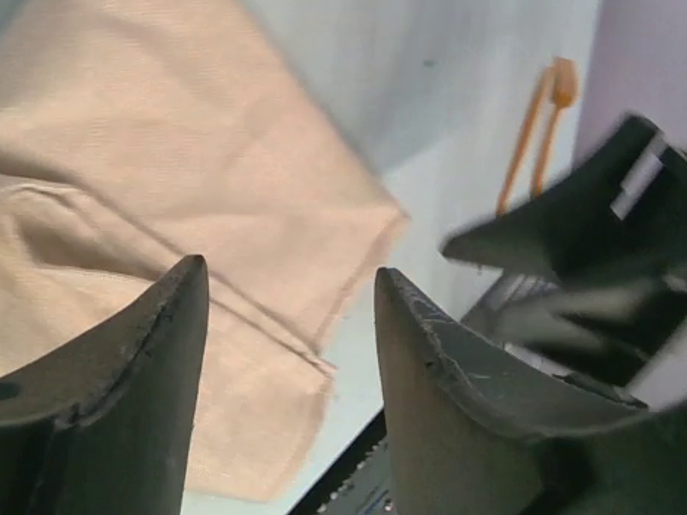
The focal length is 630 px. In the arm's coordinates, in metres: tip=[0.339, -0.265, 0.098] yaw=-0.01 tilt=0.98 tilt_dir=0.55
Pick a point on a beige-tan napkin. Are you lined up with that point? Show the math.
Beige-tan napkin: pixel (131, 147)
Where the gripper would land if it went straight down: (75, 190)
Offset right in the image ≈ 0.025 m
Offset up in the image ≈ 0.007 m
Image right, in the arm's axes = (cos(yaw), sin(yaw)) = (cos(-0.01), sin(-0.01)) = (1.000, -0.010)
Image up, in the arm's axes = (-sin(yaw), cos(yaw)) = (0.010, 1.000)
Move = offset right · image right + offset up · image up = 0.025 · (1.000, -0.010) + 0.007 · (0.010, 1.000) = (0.025, 0.007) m
Target = tip + move = (0.339, -0.265) + (0.025, 0.007) = (0.364, -0.258) m
Length of the move = √(0.025² + 0.007²) = 0.026 m
Lined up (within 0.02 m)? 0.026 ≥ 0.02, so no
